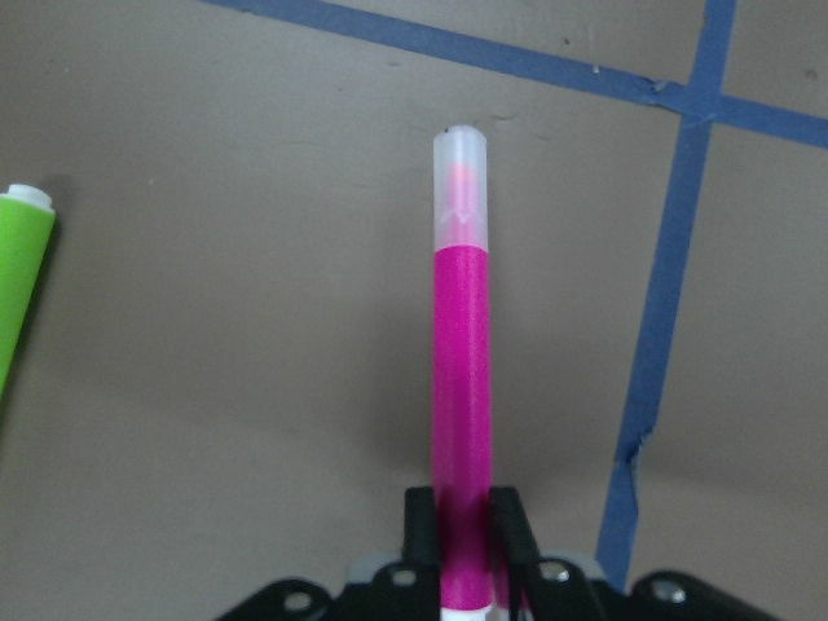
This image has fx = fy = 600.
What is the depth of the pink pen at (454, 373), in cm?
16.1
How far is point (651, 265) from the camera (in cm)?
18.2
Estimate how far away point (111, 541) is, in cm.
17.1
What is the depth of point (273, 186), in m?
0.188
